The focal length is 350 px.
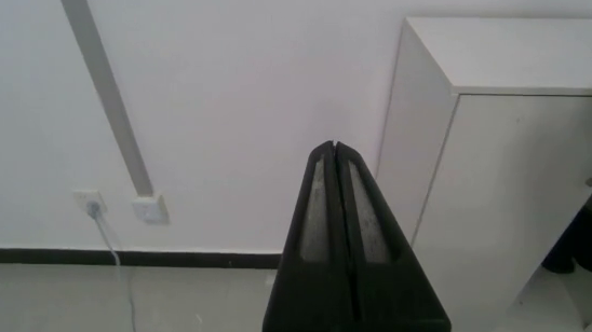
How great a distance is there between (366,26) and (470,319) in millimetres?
644

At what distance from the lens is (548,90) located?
0.380m

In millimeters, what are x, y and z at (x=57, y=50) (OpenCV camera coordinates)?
(-427, -209, 645)

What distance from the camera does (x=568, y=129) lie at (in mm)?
415

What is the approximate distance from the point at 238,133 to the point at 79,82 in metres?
0.312

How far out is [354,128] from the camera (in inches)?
28.83

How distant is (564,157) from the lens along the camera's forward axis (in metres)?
0.445

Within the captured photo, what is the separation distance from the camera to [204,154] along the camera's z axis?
78.8cm

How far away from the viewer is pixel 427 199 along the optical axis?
1.595ft

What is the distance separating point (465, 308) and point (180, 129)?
695 mm

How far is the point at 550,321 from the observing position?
0.797m

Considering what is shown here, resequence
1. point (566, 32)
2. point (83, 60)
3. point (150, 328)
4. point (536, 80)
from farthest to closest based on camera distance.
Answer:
point (150, 328) > point (83, 60) > point (566, 32) > point (536, 80)

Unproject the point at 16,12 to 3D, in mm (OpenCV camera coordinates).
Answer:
(-468, -258, 605)

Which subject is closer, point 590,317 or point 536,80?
point 536,80

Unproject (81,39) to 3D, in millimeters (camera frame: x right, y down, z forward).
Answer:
(-371, -220, 621)

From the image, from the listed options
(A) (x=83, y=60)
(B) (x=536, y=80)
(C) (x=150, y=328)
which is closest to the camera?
(B) (x=536, y=80)

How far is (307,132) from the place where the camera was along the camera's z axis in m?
0.741

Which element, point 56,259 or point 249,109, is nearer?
point 249,109

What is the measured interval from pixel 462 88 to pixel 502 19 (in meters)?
0.293

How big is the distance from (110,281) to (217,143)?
0.593 meters

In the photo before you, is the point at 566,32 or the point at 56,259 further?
the point at 56,259

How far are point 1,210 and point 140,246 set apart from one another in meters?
0.353

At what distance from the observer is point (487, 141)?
423 mm
